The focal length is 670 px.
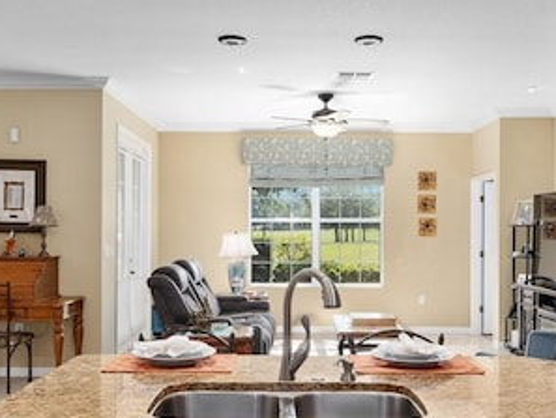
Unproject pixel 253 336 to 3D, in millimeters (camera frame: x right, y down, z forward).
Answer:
(-181, 952, 4996)

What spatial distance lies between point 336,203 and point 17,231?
415cm

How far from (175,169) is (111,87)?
253cm

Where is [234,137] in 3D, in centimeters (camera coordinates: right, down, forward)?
(-55, -91, 868)

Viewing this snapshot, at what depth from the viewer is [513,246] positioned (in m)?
7.35

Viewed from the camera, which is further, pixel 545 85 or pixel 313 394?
pixel 545 85

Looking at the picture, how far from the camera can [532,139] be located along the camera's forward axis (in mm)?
7387

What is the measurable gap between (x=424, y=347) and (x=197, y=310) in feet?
12.5

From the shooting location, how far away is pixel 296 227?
8.78m

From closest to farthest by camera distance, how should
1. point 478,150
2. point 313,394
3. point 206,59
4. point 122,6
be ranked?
point 313,394, point 122,6, point 206,59, point 478,150

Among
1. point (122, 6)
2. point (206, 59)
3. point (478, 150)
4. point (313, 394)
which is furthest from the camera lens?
point (478, 150)

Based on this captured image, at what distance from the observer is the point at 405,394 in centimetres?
201

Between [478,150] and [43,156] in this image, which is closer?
[43,156]

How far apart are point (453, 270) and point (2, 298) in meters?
5.41

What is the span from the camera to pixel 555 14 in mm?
4159

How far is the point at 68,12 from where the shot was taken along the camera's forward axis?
13.8 ft

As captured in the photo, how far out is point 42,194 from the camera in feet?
19.5

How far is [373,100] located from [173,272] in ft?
8.72

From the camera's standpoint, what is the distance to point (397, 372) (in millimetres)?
2218

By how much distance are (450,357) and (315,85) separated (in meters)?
4.13

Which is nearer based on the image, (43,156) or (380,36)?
(380,36)

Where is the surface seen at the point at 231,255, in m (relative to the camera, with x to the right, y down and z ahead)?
(-0.55, 0.56, 7.99)

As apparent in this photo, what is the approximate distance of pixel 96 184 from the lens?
5947 mm
